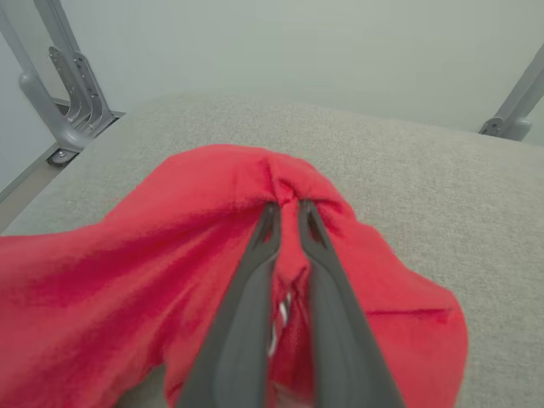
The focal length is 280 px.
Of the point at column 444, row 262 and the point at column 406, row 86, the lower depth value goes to the point at column 444, row 262.
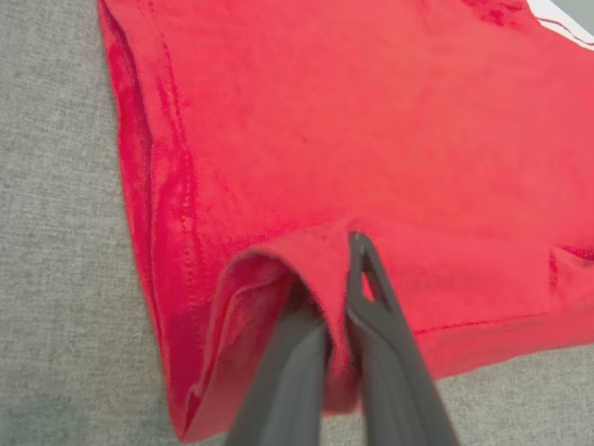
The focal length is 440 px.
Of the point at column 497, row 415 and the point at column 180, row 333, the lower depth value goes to the point at column 180, row 333.
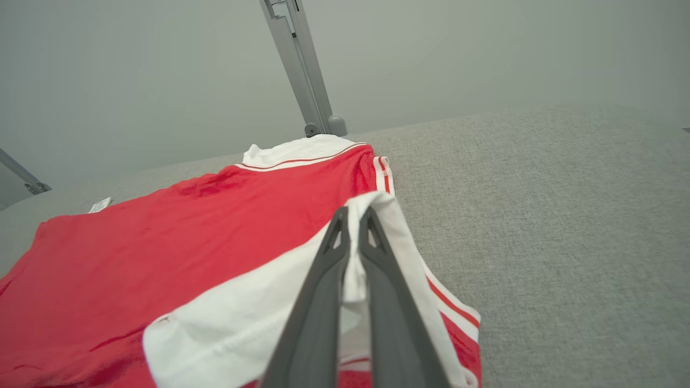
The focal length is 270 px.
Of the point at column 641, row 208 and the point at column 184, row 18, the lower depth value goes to the point at column 641, row 208.
